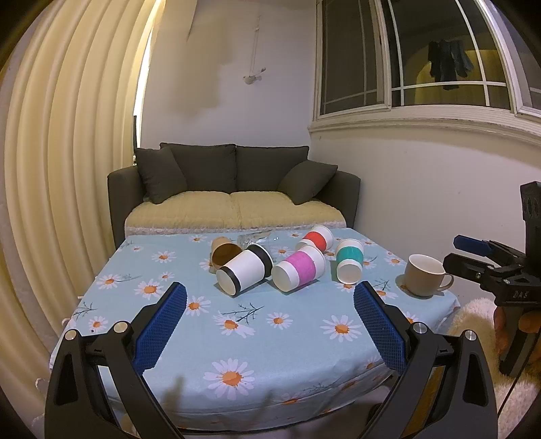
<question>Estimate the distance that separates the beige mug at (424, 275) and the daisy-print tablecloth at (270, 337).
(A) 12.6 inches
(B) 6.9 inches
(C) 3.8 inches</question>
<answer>A</answer>
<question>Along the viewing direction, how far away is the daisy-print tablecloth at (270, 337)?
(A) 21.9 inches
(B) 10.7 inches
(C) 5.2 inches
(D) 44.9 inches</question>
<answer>B</answer>
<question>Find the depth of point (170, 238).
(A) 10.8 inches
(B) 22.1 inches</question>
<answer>B</answer>
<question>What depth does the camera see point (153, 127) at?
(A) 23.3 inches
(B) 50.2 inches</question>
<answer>B</answer>
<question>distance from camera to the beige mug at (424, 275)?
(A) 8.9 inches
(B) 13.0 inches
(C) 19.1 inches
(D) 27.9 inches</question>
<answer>B</answer>
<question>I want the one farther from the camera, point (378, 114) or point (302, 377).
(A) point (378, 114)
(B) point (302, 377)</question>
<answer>A</answer>
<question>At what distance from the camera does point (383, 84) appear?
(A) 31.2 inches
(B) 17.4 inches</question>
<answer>A</answer>
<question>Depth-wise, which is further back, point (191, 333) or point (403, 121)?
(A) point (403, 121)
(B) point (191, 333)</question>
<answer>A</answer>
